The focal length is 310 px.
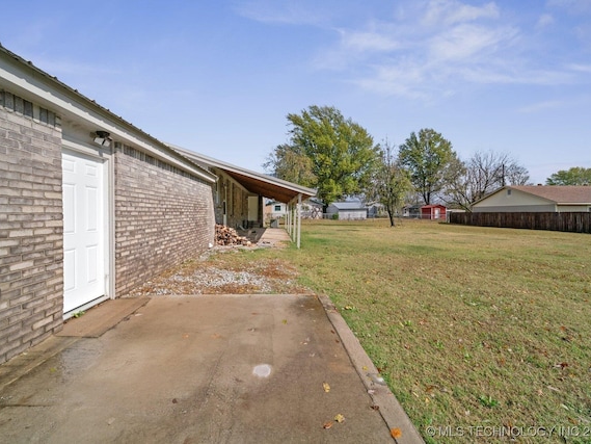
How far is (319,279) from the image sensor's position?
704cm

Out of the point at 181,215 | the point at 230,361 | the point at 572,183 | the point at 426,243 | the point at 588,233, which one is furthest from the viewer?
the point at 572,183

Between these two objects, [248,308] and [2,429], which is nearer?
[2,429]

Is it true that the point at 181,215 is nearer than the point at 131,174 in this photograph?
No

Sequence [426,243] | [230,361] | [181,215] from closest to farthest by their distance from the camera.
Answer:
[230,361], [181,215], [426,243]

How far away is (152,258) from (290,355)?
416cm

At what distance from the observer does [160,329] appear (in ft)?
12.1

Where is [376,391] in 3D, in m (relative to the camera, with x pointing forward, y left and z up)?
(2.59, -0.67, -1.41)

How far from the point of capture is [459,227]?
36028mm

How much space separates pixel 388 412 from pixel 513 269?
858 centimetres

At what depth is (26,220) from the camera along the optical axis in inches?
115

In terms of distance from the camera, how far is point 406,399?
8.31 feet

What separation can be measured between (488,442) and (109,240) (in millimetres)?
5041

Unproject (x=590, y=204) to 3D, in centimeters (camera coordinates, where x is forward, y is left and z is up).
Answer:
(3303, -3027, 181)

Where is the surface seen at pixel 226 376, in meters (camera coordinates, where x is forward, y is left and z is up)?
(2.67, 0.61, -1.36)

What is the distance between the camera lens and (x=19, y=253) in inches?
111

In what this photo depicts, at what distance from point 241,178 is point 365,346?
1245 centimetres

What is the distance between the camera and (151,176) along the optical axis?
6.13 meters

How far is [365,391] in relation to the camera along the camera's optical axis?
101 inches

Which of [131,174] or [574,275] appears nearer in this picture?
[131,174]

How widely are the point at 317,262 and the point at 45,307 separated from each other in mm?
7083

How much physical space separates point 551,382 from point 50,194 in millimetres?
5401

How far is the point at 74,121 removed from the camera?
3797 mm
